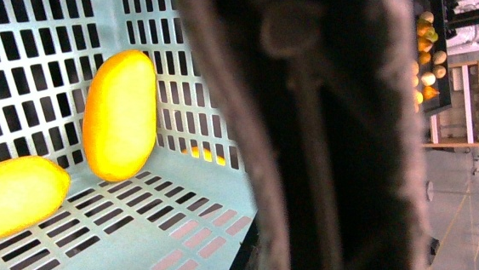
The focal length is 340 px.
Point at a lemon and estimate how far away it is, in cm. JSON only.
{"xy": [19, 196], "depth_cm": 23.7}
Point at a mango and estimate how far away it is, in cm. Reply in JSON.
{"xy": [118, 115], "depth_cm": 28.1}
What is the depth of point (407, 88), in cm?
9.6
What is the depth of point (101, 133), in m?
0.279
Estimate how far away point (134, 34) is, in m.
0.309
